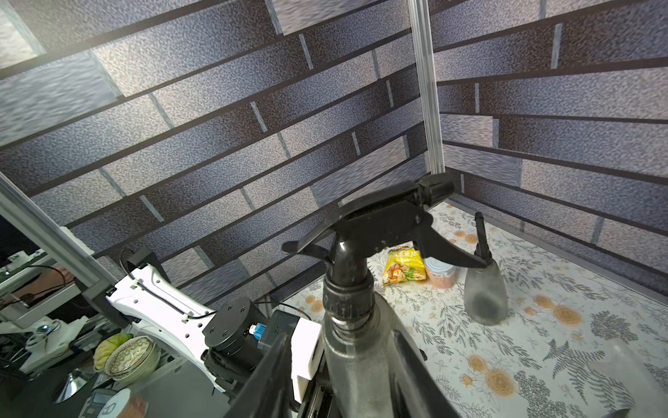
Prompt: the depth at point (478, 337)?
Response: Around 489mm.

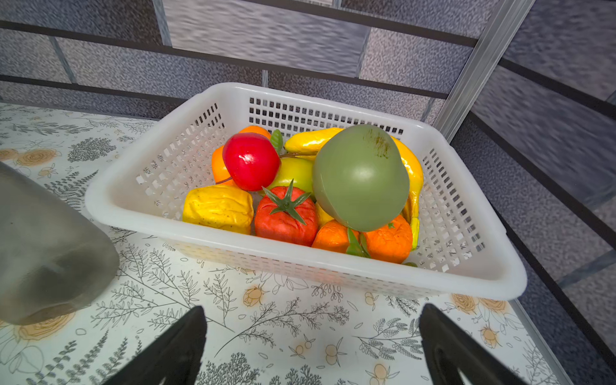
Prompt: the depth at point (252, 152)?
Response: Around 226mm.

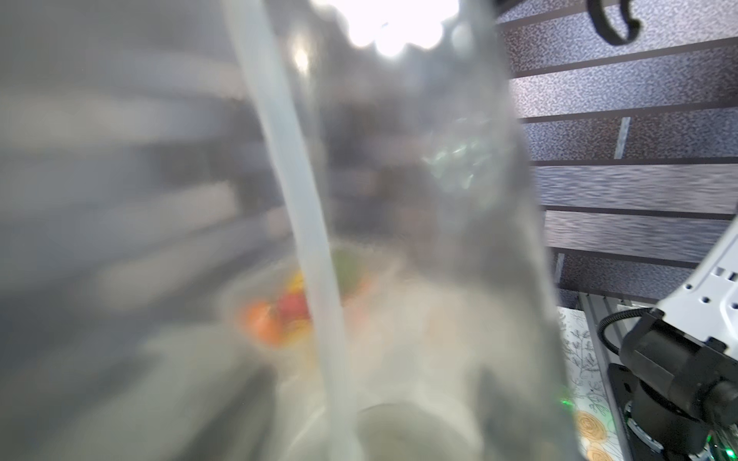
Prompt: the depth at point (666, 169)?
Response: Around 473mm.

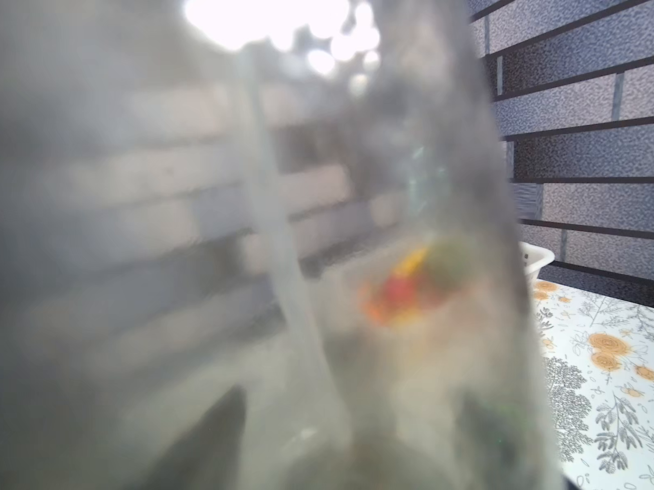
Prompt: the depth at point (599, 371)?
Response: Around 342mm.

